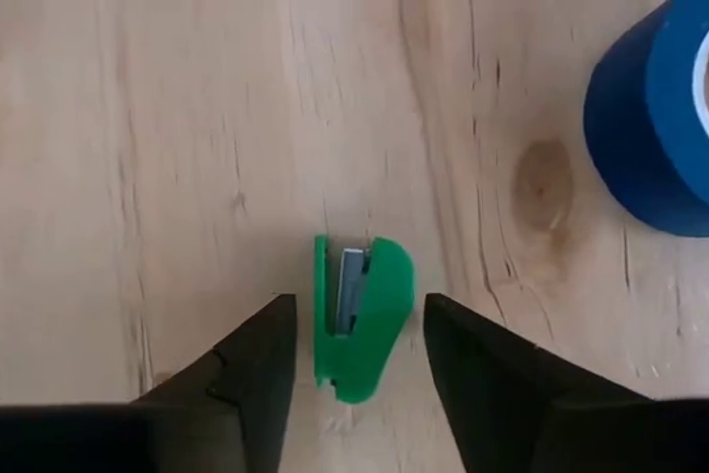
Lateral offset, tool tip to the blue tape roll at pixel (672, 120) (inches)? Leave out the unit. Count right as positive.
2.5
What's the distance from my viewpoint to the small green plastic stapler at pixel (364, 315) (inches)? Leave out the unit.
4.1
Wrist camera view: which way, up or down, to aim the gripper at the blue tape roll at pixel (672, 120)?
up
